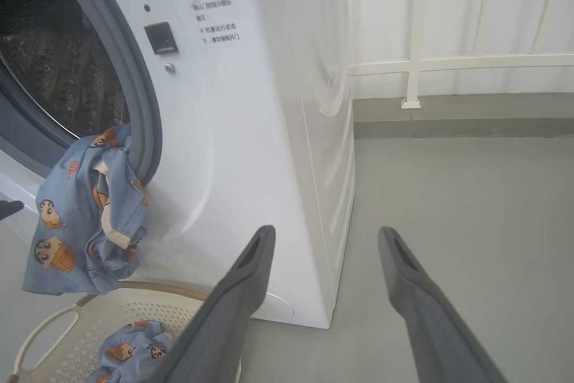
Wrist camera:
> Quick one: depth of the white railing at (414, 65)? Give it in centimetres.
90.1 centimetres
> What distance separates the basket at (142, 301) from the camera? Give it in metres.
0.453 metres
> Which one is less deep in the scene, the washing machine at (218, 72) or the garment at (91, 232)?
the washing machine
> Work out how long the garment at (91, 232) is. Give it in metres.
0.205 metres
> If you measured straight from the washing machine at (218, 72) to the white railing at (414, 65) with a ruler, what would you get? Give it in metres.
0.913 metres
